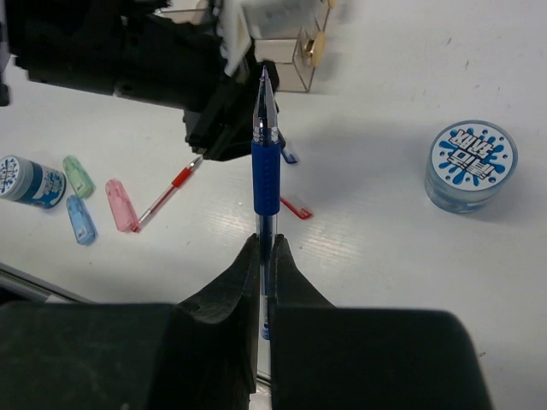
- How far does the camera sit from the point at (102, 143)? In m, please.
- The point at (102, 143) sits about 0.52 m away.
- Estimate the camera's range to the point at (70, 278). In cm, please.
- Looks like 47 cm.
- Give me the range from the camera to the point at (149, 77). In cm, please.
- 22 cm or so.
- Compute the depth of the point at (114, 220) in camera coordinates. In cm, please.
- Somewhere near 46 cm.
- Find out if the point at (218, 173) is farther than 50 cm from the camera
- No.
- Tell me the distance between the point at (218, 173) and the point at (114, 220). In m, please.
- Best guess: 0.17 m.
